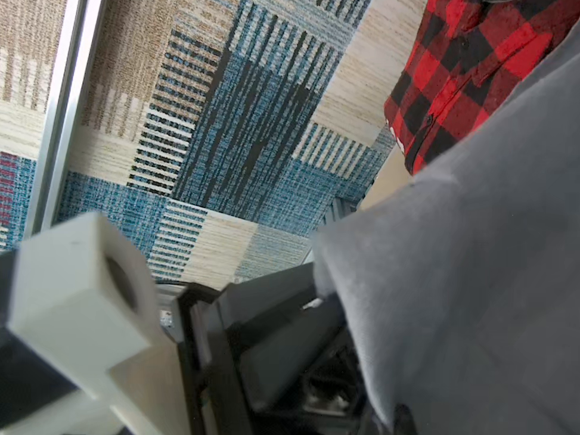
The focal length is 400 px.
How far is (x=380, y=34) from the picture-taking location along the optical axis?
53.9 cm

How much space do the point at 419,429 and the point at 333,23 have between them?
521 millimetres

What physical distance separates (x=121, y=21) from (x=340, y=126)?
0.304 m

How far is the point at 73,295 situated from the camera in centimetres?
11.0

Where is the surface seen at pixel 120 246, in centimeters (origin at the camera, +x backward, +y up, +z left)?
(-14.0, -0.8, 4.9)

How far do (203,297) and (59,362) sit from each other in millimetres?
89

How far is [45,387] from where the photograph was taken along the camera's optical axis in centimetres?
12.0

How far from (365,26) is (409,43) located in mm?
69

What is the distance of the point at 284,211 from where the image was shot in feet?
2.398

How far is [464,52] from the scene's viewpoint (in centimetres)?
37.2

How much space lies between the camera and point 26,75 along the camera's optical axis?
581 mm

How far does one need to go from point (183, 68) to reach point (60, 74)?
133 millimetres

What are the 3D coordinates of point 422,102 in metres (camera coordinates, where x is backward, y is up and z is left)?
(-0.437, 0.124, -0.154)

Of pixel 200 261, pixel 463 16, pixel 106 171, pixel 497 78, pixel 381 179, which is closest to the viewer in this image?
pixel 497 78

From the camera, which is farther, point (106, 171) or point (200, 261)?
point (200, 261)

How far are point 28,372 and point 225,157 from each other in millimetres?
559

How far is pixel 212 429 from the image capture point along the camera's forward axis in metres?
0.159

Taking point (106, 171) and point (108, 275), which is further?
point (106, 171)

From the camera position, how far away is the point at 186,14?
534mm

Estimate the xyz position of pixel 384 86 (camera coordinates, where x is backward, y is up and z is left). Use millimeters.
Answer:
(-587, 186, -145)

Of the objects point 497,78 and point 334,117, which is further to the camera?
point 334,117

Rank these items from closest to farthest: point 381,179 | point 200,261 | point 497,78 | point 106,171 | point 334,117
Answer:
point 497,78 < point 381,179 < point 334,117 < point 106,171 < point 200,261

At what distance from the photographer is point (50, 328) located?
0.111m
